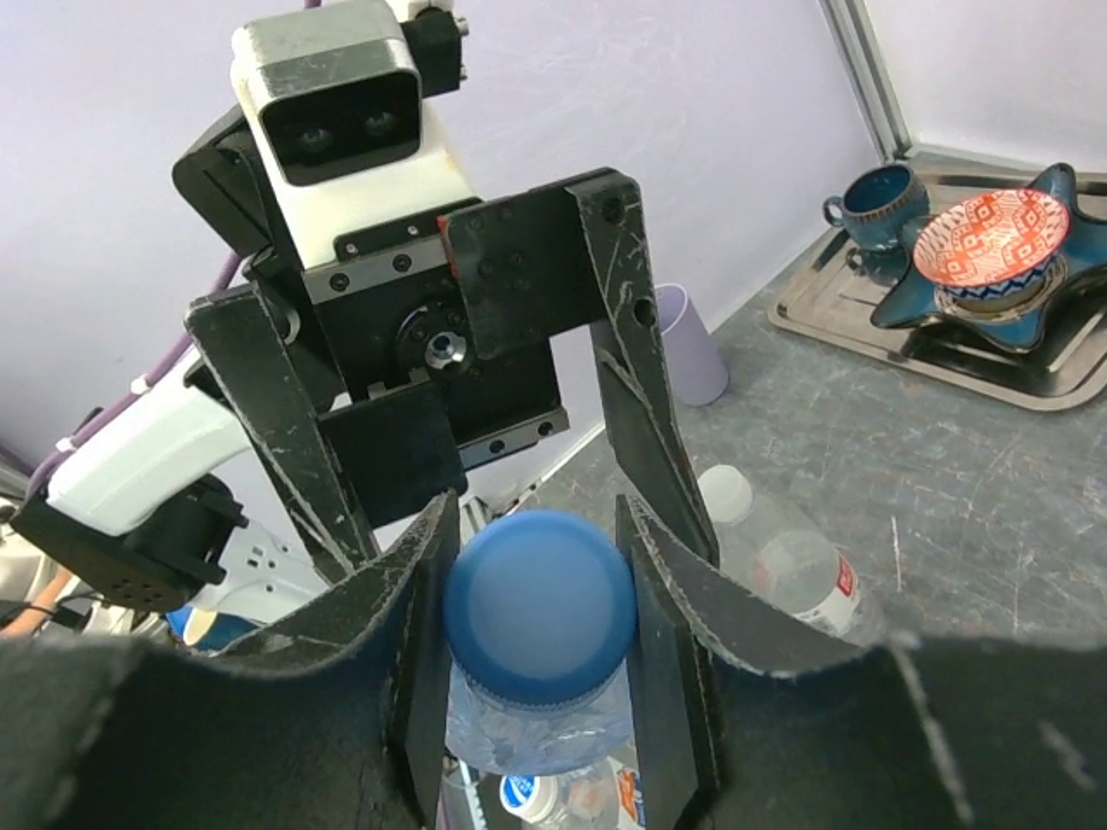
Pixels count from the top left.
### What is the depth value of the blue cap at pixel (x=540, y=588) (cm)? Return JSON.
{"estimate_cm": 11.1}

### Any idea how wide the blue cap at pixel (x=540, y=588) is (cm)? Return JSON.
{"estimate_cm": 3.1}

